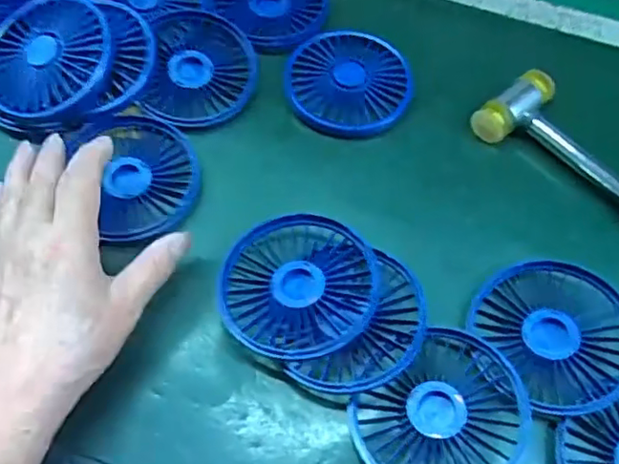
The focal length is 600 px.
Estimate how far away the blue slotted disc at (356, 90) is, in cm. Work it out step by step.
Opposite edges: (284, 83), (413, 83)
Actual size: about 9.1 cm
Size in pixels = 413 - 284 = 129 px
Distance = focal length * actual size / size in pixels = 600 * 9.1 / 129 = 42.3 cm
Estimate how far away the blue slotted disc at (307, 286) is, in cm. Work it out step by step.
Opposite edges: (218, 286), (378, 286)
Actual size: about 9.0 cm
Size in pixels = 378 - 218 = 160 px
Distance = focal length * actual size / size in pixels = 600 * 9.0 / 160 = 33.8 cm
